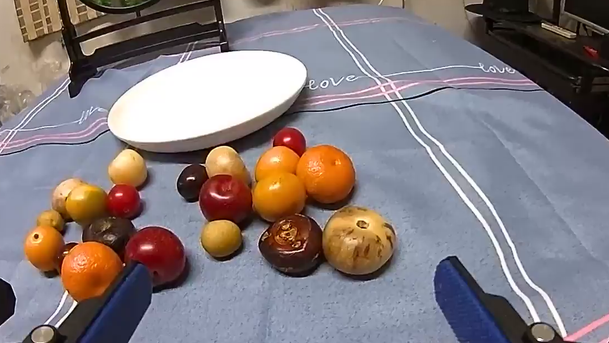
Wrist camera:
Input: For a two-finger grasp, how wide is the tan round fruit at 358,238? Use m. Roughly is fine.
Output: 0.04 m
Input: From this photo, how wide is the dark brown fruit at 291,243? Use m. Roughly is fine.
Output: 0.04 m
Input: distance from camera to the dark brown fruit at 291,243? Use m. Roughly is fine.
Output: 0.21 m
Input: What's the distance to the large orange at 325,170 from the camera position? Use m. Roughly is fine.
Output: 0.25 m
